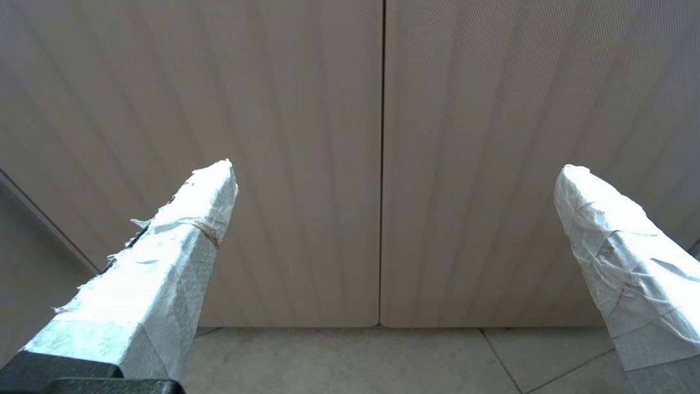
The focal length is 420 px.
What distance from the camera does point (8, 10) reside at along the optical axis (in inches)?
13.46

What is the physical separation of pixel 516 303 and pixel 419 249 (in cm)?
24.6

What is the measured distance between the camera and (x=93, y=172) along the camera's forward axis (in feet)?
1.576

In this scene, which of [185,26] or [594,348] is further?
[594,348]

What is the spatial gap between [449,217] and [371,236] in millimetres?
104

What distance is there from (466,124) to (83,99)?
1.188ft

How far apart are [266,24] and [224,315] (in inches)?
22.14

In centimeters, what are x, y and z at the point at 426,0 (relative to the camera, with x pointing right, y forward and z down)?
(5.8, 31.7, -14.7)

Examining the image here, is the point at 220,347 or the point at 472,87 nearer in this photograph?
the point at 472,87

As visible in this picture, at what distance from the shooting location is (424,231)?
21.39 inches

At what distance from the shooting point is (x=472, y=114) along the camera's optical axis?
1.301ft

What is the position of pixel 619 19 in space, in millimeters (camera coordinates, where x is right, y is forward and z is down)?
(210, 322, -138)

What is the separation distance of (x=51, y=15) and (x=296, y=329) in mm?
654

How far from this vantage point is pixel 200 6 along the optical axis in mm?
329

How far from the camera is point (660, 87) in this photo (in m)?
0.368

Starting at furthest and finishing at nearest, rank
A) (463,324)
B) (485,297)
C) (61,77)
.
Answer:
(463,324), (485,297), (61,77)

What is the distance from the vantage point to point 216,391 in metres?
0.767

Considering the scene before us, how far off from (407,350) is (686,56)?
0.635 metres

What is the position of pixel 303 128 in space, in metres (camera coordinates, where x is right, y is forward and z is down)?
(-0.045, 0.416, -0.067)

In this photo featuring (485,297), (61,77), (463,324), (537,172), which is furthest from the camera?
(463,324)

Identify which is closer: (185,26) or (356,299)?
(185,26)

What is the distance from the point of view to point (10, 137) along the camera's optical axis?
44.8 centimetres

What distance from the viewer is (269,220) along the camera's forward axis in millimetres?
533
